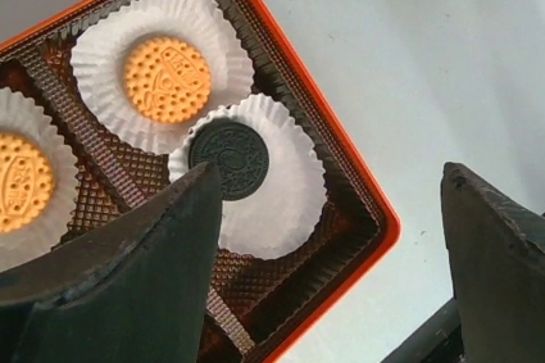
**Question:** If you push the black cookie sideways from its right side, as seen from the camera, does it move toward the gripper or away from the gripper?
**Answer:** away from the gripper

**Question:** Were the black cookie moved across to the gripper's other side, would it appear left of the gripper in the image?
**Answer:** no

